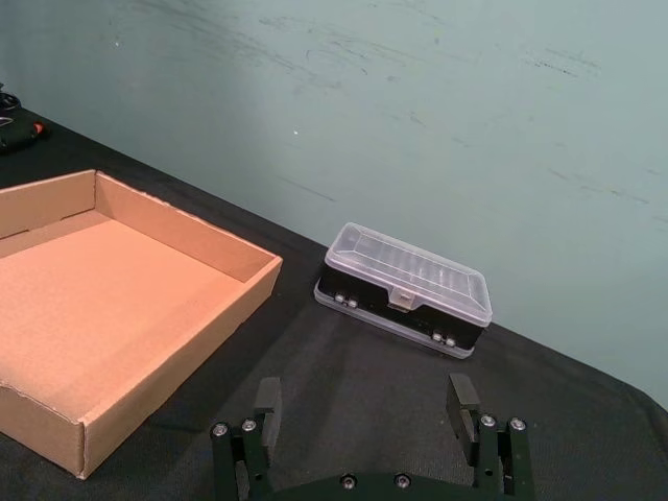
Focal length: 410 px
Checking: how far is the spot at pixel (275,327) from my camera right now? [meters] About 0.335 meters.
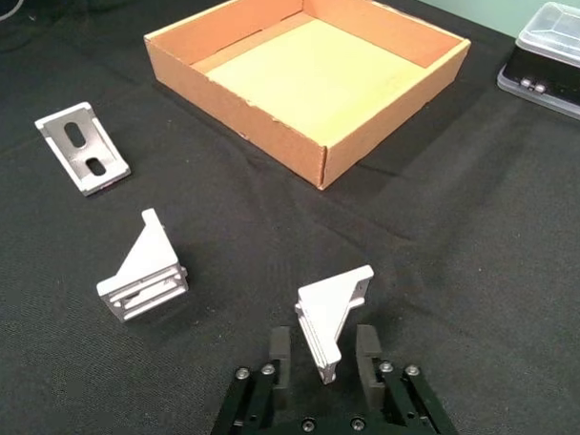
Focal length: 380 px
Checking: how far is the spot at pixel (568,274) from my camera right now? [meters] About 0.234 meters.
